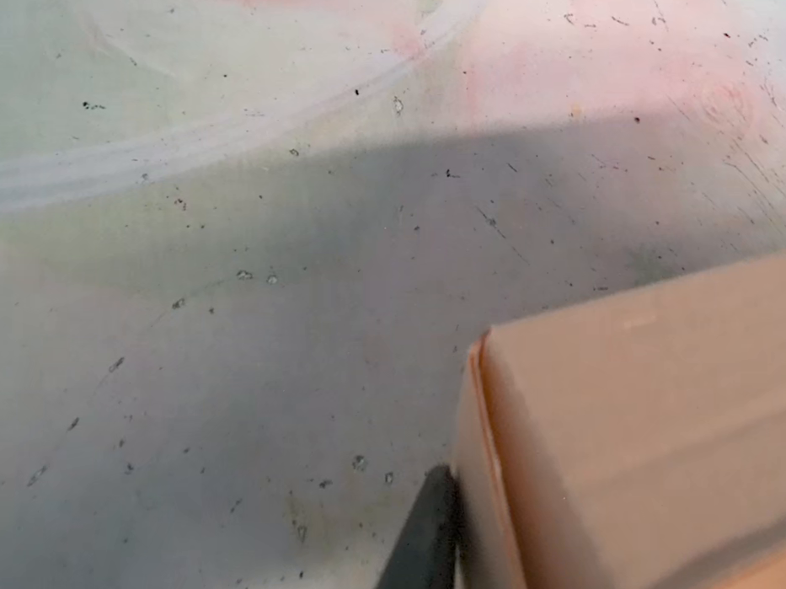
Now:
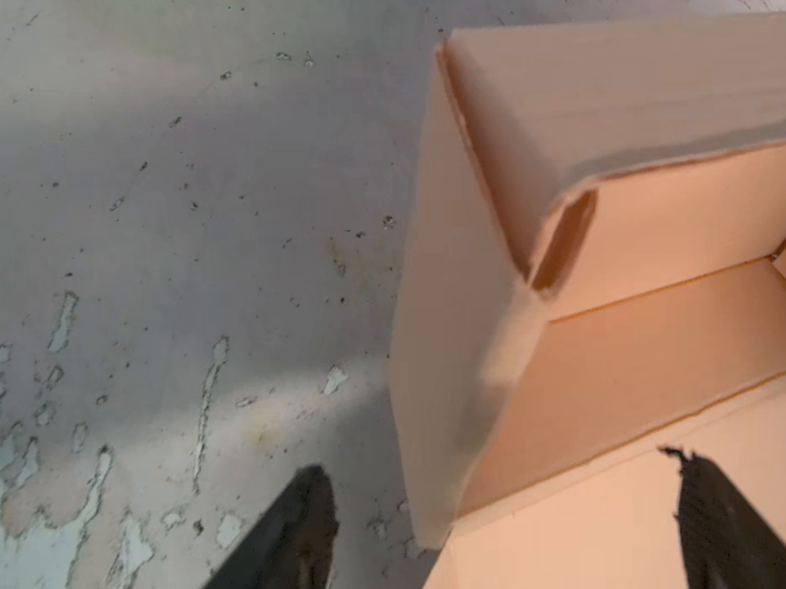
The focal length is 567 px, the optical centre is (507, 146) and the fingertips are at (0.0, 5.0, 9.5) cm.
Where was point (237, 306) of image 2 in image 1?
out of view
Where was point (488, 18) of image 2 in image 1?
[467, 209]
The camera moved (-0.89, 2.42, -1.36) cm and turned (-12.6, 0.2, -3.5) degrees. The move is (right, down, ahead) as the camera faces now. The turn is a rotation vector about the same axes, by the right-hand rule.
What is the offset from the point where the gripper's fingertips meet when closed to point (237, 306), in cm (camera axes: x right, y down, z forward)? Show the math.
In image 1: out of view, so can't triangulate
Depth by eye ≈ 18.8 cm
Right of the camera ≈ -8.9 cm
Down from the camera ≈ 4.9 cm
From the fingertips = (right, down, depth) − fingertips = (-8.9, 4.9, 18.8) − (0.0, 5.0, 9.5) = (-8.9, -0.1, 9.3) cm
Is that point where the fingertips would close? no
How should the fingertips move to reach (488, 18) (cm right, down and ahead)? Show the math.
In image 1: (467, 209)
Lens distortion: small, but non-square pixels can throw off triangulation
Depth by eye ≈ 24.6 cm
Right of the camera ≈ -0.8 cm
Down from the camera ≈ -5.2 cm
From the fingertips = (right, down, depth) − fingertips = (-0.8, -5.2, 24.6) − (0.0, 5.0, 9.5) = (-0.8, -10.2, 15.1) cm
Is that point where the fingertips would close? no
